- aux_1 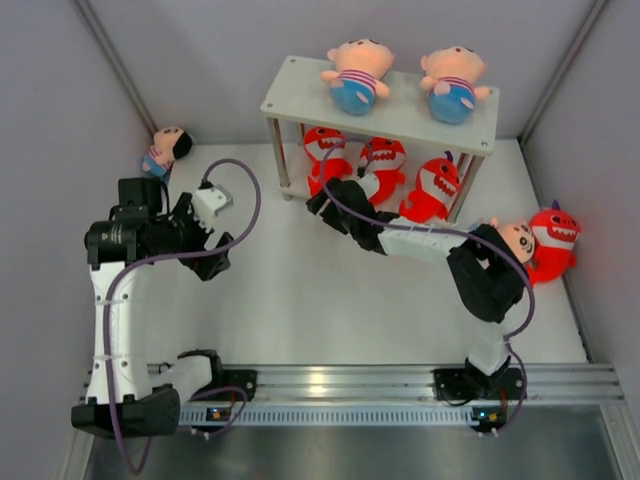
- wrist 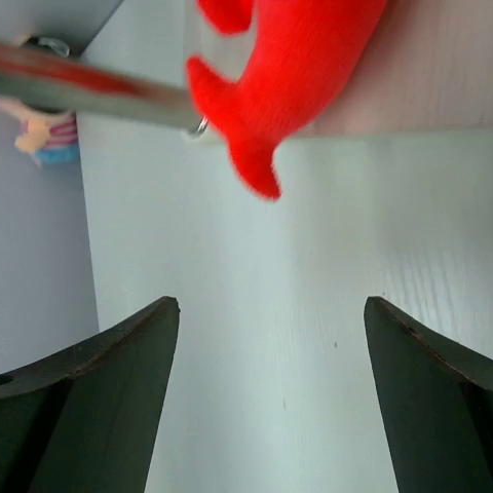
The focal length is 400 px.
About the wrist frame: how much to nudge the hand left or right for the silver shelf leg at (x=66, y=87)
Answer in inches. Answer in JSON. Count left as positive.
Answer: {"left_in": 3.9}
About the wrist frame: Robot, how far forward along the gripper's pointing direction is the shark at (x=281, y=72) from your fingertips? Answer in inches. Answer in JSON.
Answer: {"answer_in": 2.4}
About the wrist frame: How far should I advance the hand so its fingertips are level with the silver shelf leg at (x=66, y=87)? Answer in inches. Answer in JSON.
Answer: {"answer_in": 4.0}
